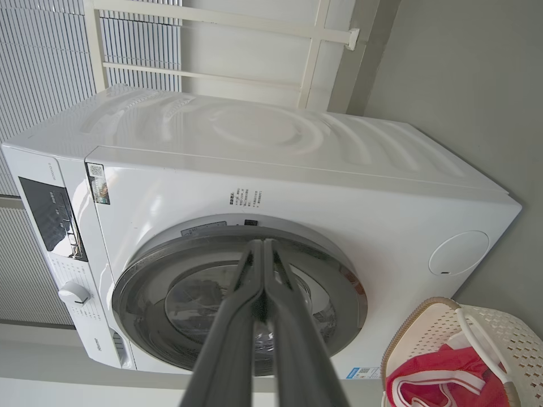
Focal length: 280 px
distance from the spot at pixel <61, 14> to the spot at pixel <201, 212>? Answer in centimetres. Round it. Return JSON.
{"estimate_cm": 110}
Ranking the spot at pixel <201, 212> and the spot at pixel <13, 230> by distance from the camera, which comes out farther? Return JSON.
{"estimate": "spot at pixel <13, 230>"}
Check whether the distance from the camera to the spot at pixel <381, 236> is below 59 centimeters. Return JSON.
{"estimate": true}
